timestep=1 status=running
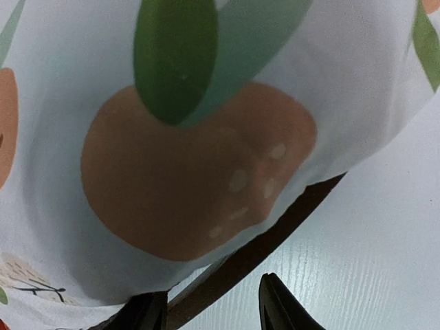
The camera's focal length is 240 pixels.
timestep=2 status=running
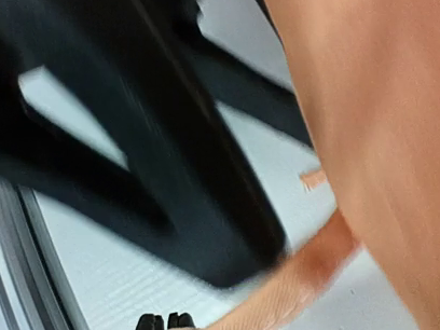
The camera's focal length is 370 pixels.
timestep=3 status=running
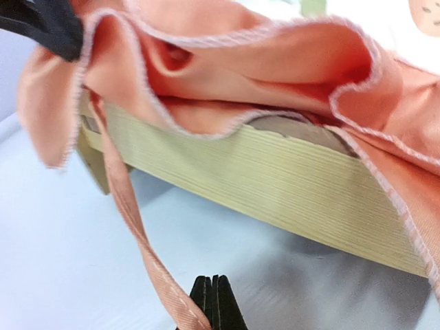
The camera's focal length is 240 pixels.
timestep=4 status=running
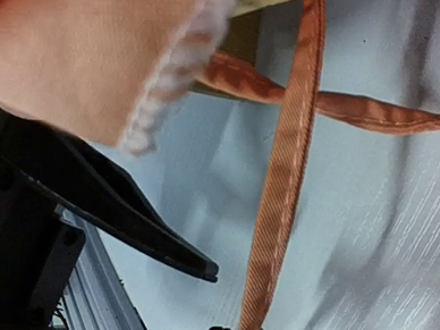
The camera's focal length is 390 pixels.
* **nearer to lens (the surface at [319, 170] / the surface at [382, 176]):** the surface at [382, 176]
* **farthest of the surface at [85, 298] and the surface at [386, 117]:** the surface at [85, 298]
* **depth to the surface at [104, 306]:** 0.26 m
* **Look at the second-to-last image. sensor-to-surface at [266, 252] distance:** 0.14 m
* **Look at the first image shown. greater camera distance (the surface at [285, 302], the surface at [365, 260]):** the surface at [365, 260]
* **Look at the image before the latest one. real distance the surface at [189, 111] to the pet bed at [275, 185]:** 0.04 m
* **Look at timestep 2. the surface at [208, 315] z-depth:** 0.16 m
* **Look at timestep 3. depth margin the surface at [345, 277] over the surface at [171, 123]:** 0.05 m
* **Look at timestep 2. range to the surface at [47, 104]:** 0.22 m
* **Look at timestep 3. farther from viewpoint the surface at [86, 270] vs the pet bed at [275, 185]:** the surface at [86, 270]
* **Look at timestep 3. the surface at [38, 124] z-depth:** 0.08 m
